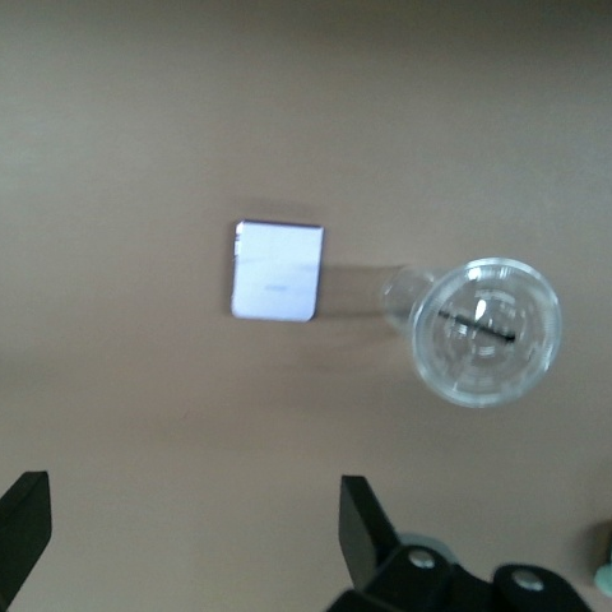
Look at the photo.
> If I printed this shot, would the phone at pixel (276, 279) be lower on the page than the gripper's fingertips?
no
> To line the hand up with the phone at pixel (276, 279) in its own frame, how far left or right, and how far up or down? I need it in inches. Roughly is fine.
2 right, 2 up
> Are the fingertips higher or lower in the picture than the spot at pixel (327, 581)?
higher
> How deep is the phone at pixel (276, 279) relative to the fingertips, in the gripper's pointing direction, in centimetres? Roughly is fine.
30
